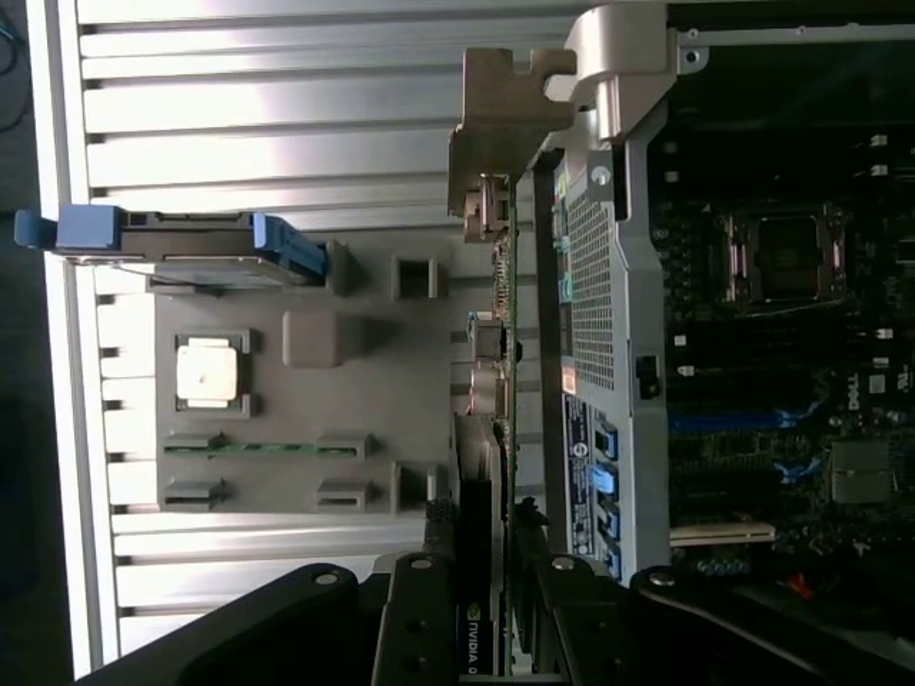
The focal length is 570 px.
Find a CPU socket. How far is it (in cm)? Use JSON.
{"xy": [782, 250], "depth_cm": 40.1}
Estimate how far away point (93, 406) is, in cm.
41.9
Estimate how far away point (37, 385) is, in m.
1.277
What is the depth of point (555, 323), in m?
0.405
